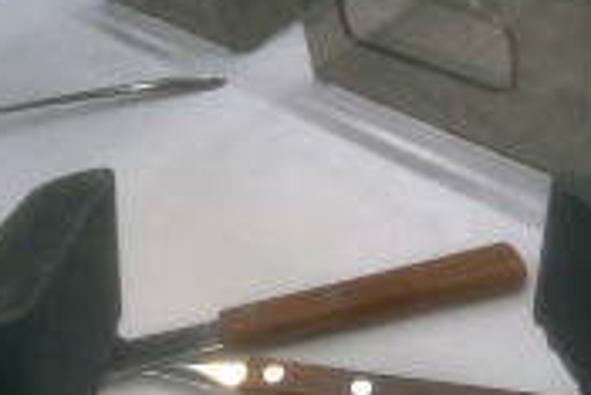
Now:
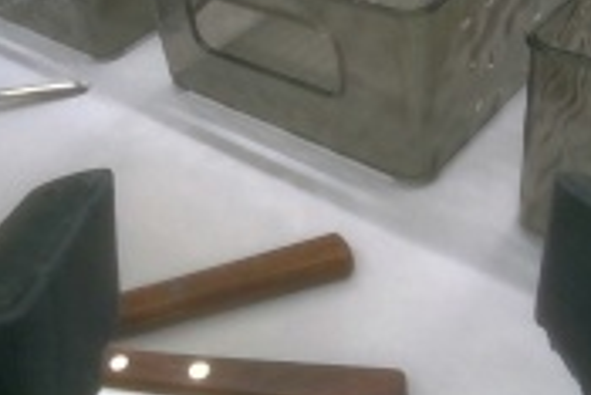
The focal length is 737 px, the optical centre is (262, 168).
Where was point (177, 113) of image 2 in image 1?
[319, 108]
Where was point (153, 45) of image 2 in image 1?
[295, 36]
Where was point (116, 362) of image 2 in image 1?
[270, 374]
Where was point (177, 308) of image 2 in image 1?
[333, 318]
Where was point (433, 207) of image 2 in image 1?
out of view
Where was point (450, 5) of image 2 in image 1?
out of view
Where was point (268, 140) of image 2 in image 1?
[420, 138]
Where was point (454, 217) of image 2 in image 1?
out of view
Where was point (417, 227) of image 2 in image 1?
out of view
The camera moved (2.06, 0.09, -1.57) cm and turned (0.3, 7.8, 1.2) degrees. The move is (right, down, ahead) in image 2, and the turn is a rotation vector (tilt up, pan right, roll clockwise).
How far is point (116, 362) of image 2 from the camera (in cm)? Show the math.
Same point in image 1: (270, 374)
Lens distortion: small
Corrected for the turn = (270, 374) rotated by (-0.3, -7.8, -1.2) degrees = (174, 381)
Disparity in x = 174 - 116 = 58 px
Pixels from centre = 174 - 262 = -88 px
Depth = (focal length × move right - pixels from centre × move ahead) / disparity = (737 × 2.06 - (-88) × (-1.57)) / 58 = (1518.22 - 138.16) / 58 = 1380.06 / 58 = 23.8 cm
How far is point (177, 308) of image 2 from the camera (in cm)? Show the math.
Same point in image 1: (333, 318)
Lens distortion: small
Corrected for the turn = (333, 318) rotated by (-0.3, -7.8, -1.2) degrees = (236, 321)
Disparity in x = 236 - 177 = 59 px
Pixels from centre = 236 - 262 = -26 px
Depth = (focal length × move right - pixels from centre × move ahead) / disparity = (737 × 2.06 - (-26) × (-1.57)) / 59 = (1518.22 - 40.82) / 59 = 1477.4 / 59 = 25.0 cm
